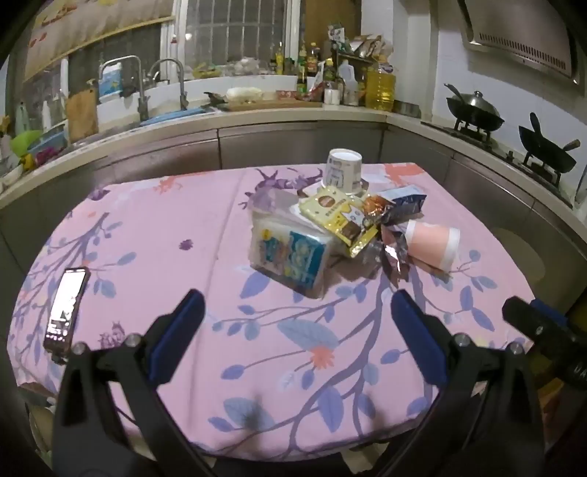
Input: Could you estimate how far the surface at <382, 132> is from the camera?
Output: 960 millimeters
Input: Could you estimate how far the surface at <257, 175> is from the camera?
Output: 533 millimeters
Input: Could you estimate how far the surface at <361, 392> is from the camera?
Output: 182 millimeters
